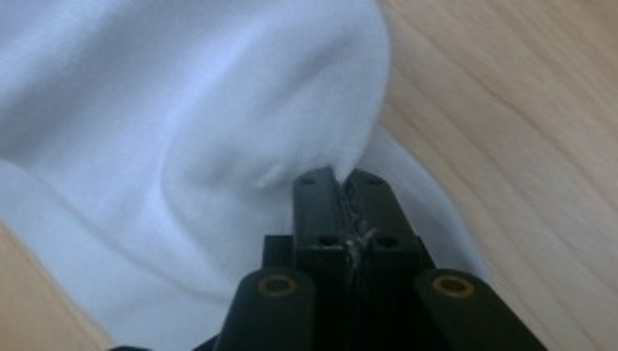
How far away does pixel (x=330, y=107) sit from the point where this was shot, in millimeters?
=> Measured from the camera, pixel (x=330, y=107) is 101 millimeters away.
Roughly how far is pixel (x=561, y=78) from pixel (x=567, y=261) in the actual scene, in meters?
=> The straight-line distance between pixel (x=561, y=78) and pixel (x=567, y=261) is 0.045 meters.
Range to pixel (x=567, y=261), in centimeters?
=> Pixel (x=567, y=261) lies at roughly 12.0 centimeters from the camera.
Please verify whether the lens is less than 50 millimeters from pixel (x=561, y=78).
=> No
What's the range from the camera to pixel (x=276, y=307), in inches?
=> The estimated depth of pixel (x=276, y=307) from the camera is 2.6 inches.
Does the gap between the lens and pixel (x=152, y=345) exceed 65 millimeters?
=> Yes
